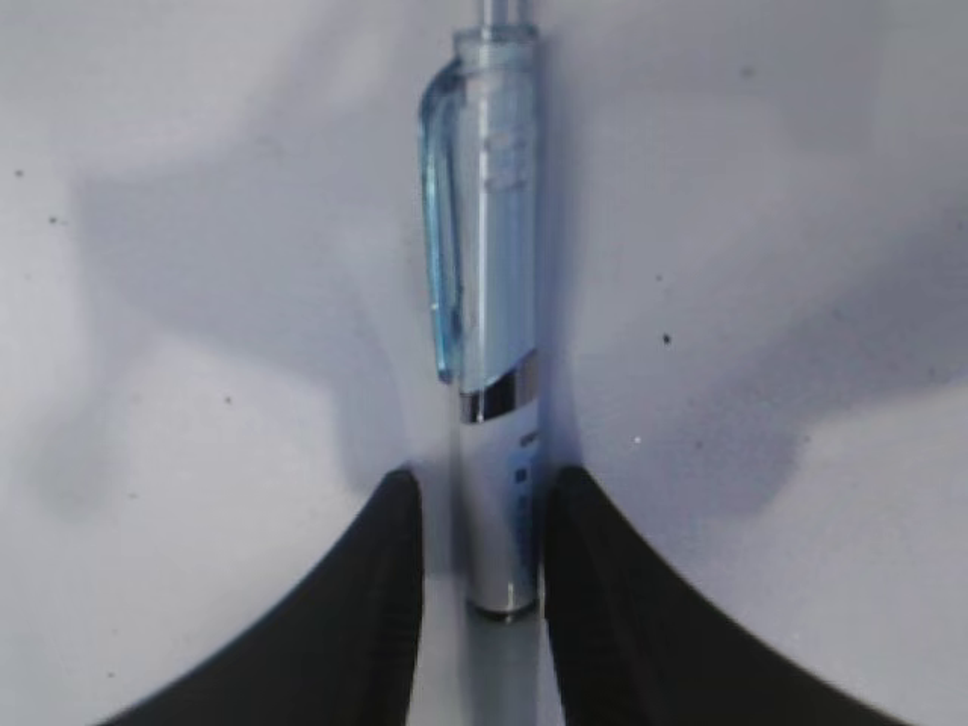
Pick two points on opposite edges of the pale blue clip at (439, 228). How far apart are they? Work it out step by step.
Physical size ≈ 4.2 cm
Opposite edges: (439, 378), (441, 71)
Size in pixels = sqrt((441 - 439)^2 + (378 - 71)^2) = 307 px
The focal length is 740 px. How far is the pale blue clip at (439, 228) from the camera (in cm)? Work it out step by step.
Depth = focal length * physical size / size in pixels = 740 * 4.2 / 307 = 10.1 cm
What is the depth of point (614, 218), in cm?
10.5
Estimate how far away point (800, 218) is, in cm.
10.3
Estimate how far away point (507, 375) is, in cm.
10.3
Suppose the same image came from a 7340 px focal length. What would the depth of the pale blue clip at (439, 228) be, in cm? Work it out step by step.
Depth = focal length * physical size / size in pixels = 7340 * 4.2 / 307 = 100.4 cm
